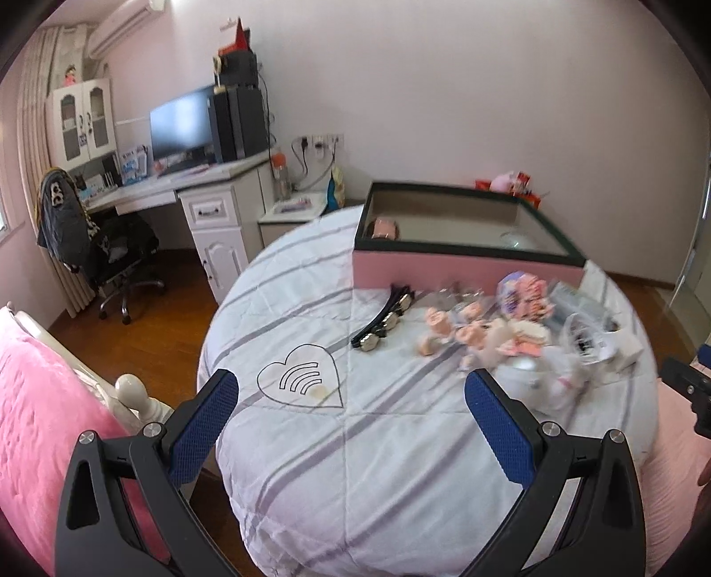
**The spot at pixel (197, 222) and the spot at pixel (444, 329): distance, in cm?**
about 122.4 centimeters

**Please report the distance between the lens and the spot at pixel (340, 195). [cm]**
about 134.1 centimeters

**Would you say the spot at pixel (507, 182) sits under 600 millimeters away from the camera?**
no

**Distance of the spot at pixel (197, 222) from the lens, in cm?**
about 108.7 centimeters

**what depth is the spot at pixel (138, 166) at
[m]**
about 1.421 meters

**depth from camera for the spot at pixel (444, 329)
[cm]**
about 19.7 centimeters

